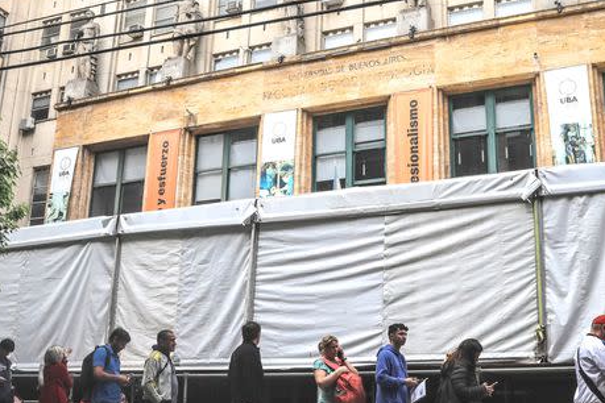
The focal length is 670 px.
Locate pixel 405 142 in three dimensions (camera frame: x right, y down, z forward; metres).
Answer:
(2.86, -1.62, 18.38)

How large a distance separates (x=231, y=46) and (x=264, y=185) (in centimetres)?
799

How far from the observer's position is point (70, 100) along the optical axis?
24316mm

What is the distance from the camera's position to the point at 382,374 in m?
7.91

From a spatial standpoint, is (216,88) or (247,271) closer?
(247,271)

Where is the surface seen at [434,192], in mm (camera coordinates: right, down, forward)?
(2199, -142, 10965)

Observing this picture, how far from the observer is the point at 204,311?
12.7 m

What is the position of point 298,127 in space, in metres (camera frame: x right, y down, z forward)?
(-0.09, -2.18, 19.92)

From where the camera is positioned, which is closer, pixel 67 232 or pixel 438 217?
pixel 438 217

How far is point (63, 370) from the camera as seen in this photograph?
11057mm

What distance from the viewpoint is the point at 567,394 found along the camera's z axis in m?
12.5

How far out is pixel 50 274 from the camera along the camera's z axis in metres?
14.5

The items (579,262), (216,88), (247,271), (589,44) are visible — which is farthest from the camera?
(216,88)

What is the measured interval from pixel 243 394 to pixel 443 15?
17.5 m

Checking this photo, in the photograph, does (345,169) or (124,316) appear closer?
(124,316)

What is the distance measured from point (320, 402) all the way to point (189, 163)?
14326mm

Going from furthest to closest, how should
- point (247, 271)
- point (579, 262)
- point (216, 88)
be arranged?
point (216, 88) → point (247, 271) → point (579, 262)

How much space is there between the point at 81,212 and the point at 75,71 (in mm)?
6584

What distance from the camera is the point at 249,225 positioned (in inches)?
489

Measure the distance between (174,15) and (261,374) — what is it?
22.1m

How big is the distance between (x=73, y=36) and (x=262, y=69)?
13.2 metres

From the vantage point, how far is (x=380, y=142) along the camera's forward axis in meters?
19.1

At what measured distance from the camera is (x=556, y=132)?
16.8 m
